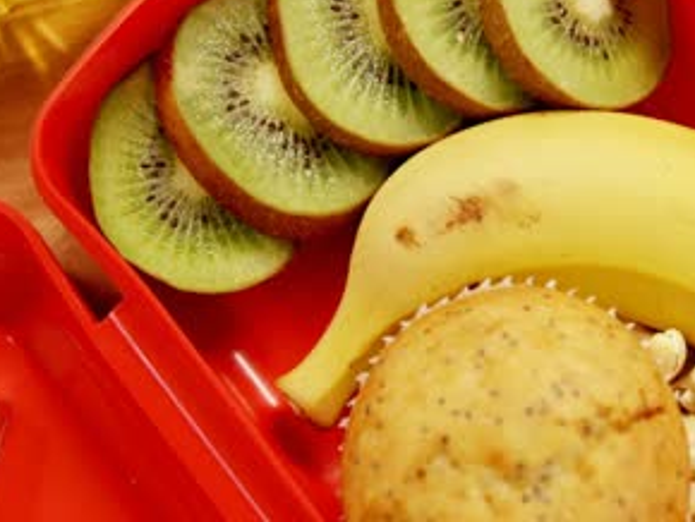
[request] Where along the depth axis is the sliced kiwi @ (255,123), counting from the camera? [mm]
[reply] The sliced kiwi @ (255,123) lies at roughly 445 mm from the camera.
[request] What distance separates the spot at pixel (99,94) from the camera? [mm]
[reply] Looking through the camera, the spot at pixel (99,94) is about 445 mm away.
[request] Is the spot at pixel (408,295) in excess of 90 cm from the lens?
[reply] no
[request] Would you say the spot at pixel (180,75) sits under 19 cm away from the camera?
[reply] no
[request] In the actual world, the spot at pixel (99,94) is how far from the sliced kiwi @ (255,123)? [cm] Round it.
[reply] The spot at pixel (99,94) and the sliced kiwi @ (255,123) are 3 cm apart.
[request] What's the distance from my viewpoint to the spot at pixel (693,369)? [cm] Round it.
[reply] The depth of the spot at pixel (693,369) is 44 cm.
